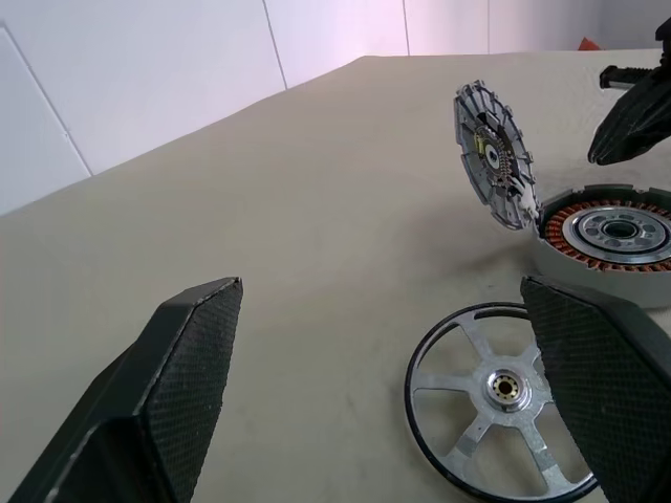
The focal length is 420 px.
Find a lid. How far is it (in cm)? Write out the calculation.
Location: (497, 159)
Endpoints: (466, 86), (525, 226)
Size in the image = √((525 - 466)² + (226 - 86)²) = 152 px
Real size ≈ 8.5 cm
Depth = focal length · real size / size in the image = 420 · 8.5 / 152 = 23.5 cm
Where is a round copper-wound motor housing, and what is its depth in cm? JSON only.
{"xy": [632, 275], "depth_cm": 20.6}
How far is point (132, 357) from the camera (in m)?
0.064
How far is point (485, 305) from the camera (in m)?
0.209
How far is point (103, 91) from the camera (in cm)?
54.3
